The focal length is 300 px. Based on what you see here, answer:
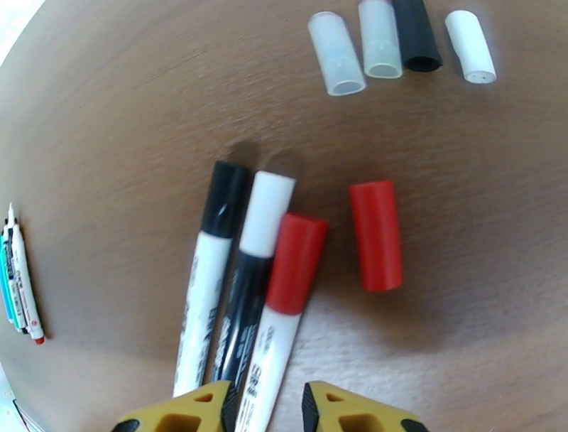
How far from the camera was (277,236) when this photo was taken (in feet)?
0.38

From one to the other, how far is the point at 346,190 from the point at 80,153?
17.6cm

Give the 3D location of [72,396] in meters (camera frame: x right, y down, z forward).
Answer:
(-0.224, 0.172, 0.230)

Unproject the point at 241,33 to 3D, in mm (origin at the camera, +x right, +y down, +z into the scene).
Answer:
(-17, -101, 119)

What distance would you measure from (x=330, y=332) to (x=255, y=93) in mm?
110

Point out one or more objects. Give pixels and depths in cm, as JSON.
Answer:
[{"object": "black cap", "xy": [415, 35], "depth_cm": 8.4}, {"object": "white cap", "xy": [470, 46], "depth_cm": 7.7}, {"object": "loose red cap", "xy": [376, 234], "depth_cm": 9.9}]

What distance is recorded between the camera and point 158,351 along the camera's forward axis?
6.35 inches

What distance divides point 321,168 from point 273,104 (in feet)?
0.12

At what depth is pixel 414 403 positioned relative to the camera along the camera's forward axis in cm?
11.4

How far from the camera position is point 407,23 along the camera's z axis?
0.08m

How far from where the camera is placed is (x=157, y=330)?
0.521ft

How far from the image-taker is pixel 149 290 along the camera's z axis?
15.6 centimetres

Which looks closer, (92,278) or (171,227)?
(171,227)

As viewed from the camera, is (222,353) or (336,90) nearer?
(336,90)

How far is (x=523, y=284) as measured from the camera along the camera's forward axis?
9.2cm

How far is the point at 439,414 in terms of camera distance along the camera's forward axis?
110 mm

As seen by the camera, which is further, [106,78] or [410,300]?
[106,78]

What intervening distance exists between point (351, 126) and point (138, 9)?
0.17 metres
